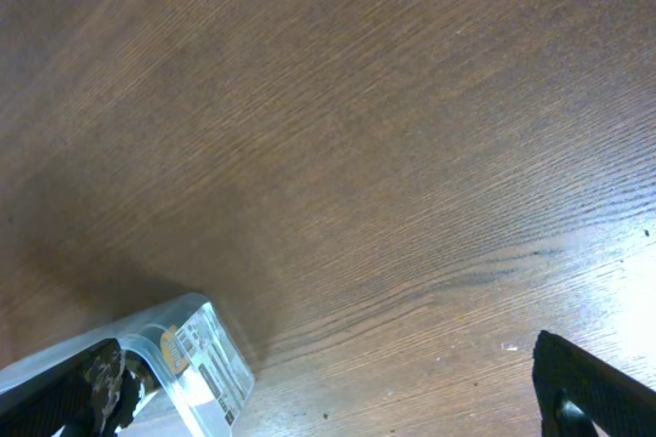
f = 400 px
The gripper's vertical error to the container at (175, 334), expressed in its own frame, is 13.5 cm down.
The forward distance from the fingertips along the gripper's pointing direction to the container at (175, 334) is 16.4 cm.
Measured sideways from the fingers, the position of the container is 10.7 cm left.
